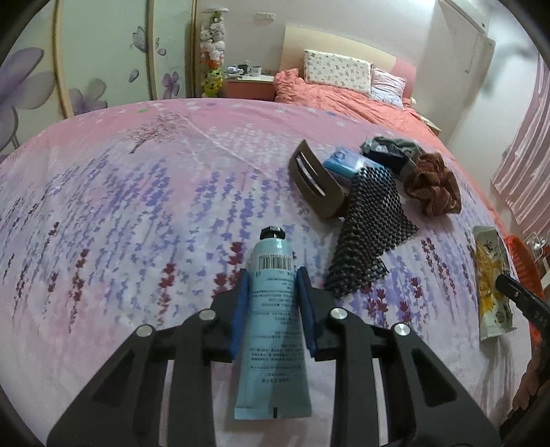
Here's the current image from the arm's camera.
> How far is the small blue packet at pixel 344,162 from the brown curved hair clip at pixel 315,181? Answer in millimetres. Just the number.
53
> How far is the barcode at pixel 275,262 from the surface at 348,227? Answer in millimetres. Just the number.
68
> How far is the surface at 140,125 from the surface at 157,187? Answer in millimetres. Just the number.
187
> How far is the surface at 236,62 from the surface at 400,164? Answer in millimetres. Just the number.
2154
